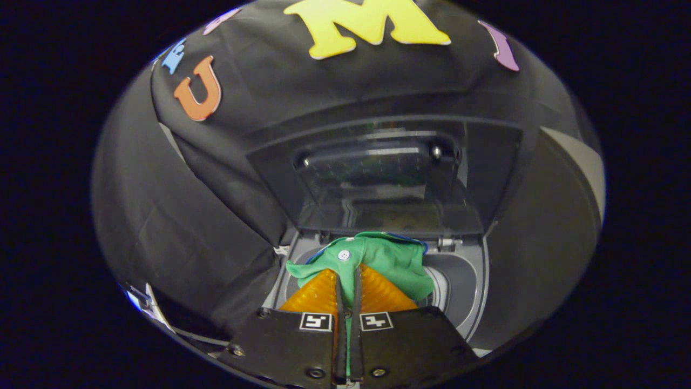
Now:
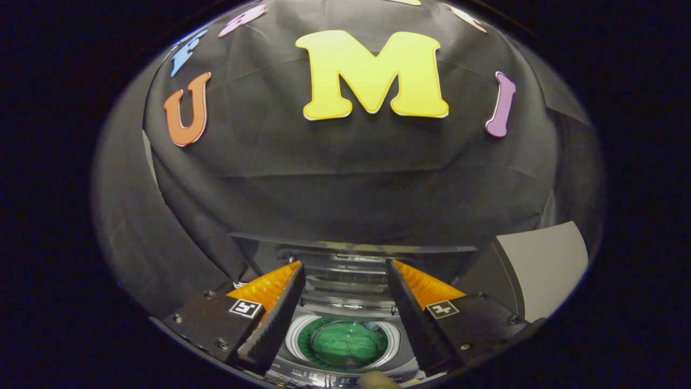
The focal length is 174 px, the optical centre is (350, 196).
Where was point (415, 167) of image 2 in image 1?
[437, 89]
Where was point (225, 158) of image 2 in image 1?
[246, 115]
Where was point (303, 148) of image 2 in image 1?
[319, 85]
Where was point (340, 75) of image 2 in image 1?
[334, 22]
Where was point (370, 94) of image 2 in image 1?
[368, 30]
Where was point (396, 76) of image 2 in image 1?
[387, 16]
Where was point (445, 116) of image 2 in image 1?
[449, 43]
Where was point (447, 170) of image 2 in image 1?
[470, 93]
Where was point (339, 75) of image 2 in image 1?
[334, 22]
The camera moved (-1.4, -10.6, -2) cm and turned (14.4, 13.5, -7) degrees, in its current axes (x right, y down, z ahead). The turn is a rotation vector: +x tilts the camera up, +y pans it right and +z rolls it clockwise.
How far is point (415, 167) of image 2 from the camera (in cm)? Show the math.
Same point in image 1: (437, 89)
Lens distortion: too large to triangulate
Depth by eye ≈ 45.5 cm
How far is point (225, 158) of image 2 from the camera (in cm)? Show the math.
Same point in image 1: (246, 115)
Lens distortion: too large to triangulate
Depth by eye ≈ 43.6 cm
